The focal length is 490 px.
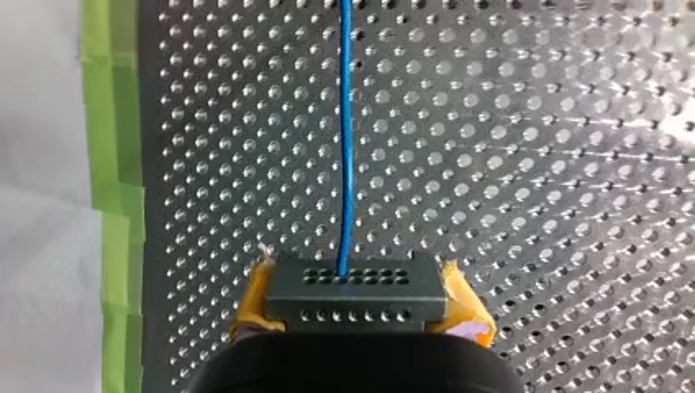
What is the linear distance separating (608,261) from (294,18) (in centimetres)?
27.1

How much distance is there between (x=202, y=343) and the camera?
0.42 metres

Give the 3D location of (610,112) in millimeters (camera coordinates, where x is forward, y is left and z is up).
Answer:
(311, -163, 62)

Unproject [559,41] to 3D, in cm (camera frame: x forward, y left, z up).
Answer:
(30.9, -13.1, 10.5)

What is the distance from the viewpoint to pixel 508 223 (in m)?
0.34

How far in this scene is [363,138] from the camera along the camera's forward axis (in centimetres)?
35.2

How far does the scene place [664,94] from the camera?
0.989 ft

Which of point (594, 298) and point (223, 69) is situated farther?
point (223, 69)

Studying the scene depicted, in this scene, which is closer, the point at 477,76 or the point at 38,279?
the point at 477,76

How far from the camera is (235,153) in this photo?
0.38 m

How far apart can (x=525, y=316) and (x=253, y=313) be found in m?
0.28

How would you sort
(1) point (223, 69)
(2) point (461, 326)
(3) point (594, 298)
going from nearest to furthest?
(2) point (461, 326) → (3) point (594, 298) → (1) point (223, 69)

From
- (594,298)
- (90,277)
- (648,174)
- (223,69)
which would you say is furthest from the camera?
(90,277)

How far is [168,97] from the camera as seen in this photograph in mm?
383

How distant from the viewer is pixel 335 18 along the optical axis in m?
0.34

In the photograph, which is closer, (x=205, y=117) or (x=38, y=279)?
(x=205, y=117)

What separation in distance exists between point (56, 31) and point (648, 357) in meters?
0.51

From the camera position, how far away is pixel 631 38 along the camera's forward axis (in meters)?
0.30

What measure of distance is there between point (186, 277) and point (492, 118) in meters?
0.27

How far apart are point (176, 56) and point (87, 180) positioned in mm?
135

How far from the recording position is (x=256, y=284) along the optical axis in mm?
123

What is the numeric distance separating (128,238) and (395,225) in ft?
0.75

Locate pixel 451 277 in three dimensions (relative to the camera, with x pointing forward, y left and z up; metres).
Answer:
(0.125, -0.026, -0.017)
